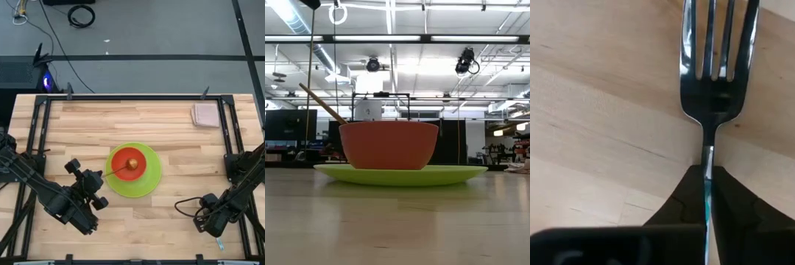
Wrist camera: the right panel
<question>How far does the spot at <648, 61> lie from the point of view of this shot? Give it in mm. No need to be exact. Reply in plain English.</question>
<answer>About 81 mm.</answer>
<question>Give the depth of the spot at <650, 120> relative to the camera. Give it in mm. No need to be exact. Reply in plain English.</question>
<answer>Roughly 92 mm from the viewpoint.</answer>
<question>Say which is more distant from the camera: the spot at <750, 208> or the spot at <721, 144>. Reply in plain English.</question>
<answer>Probably the spot at <721, 144>.</answer>
<question>Quick one: depth of the spot at <676, 204>? Give it in mm. No need to be exact. Reply in plain English.</question>
<answer>Looks like 70 mm.</answer>
